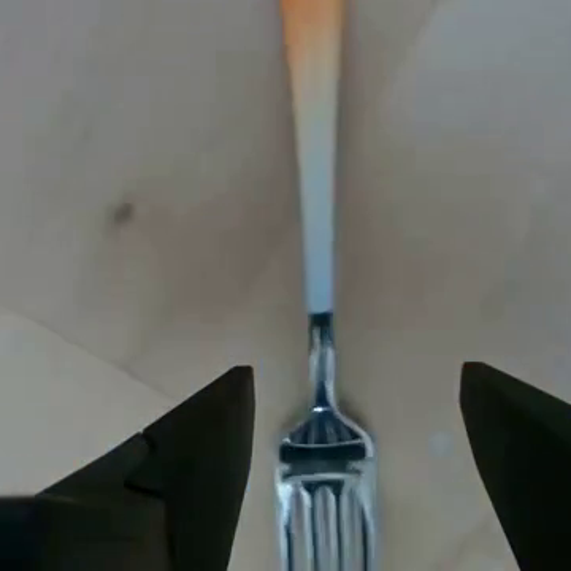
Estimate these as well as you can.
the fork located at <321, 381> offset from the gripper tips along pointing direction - 1.3cm
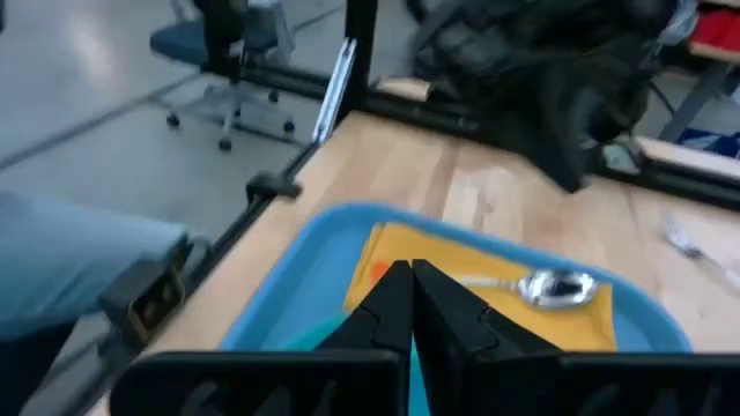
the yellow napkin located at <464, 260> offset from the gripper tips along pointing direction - 23.2cm
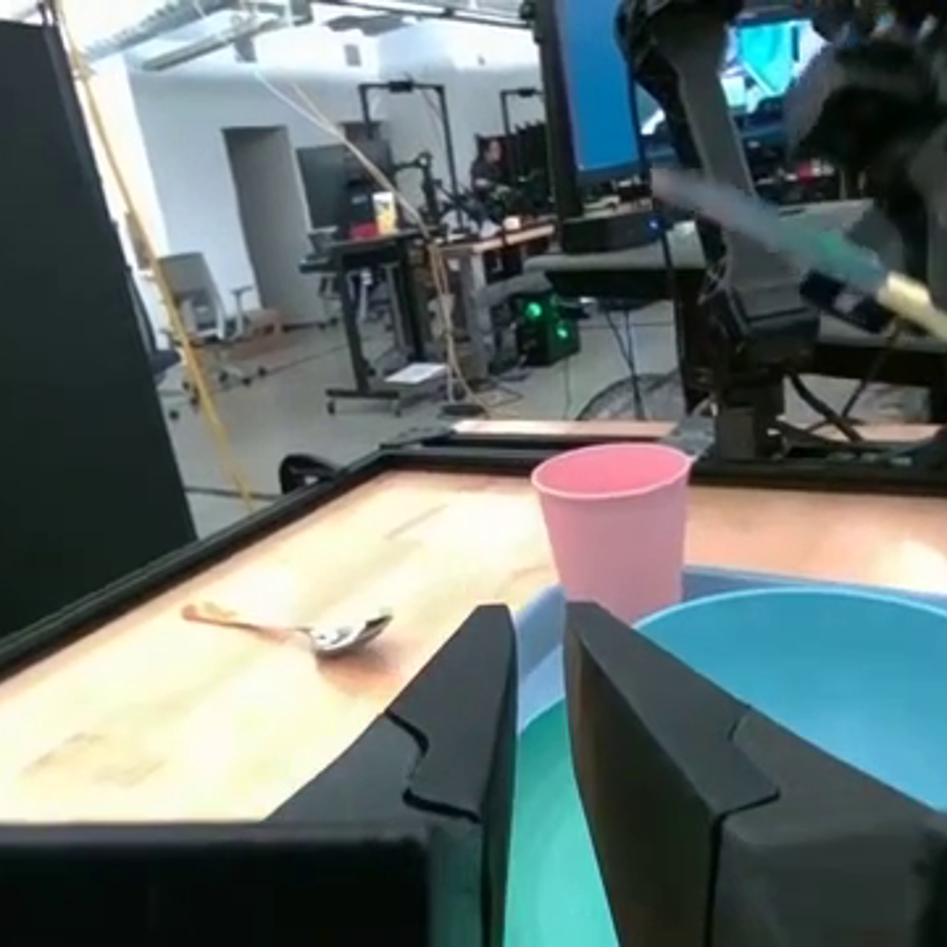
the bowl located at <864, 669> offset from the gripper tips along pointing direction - 18.8cm
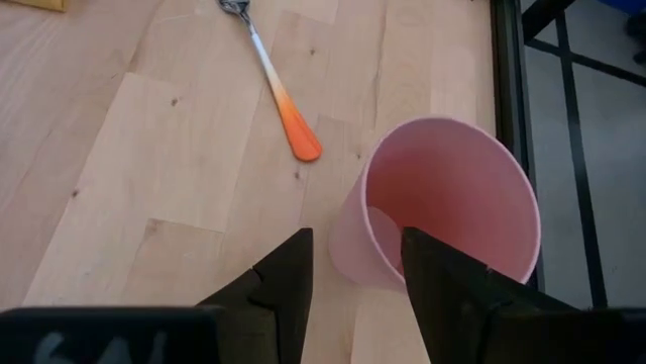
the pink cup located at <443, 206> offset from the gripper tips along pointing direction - 7.3cm
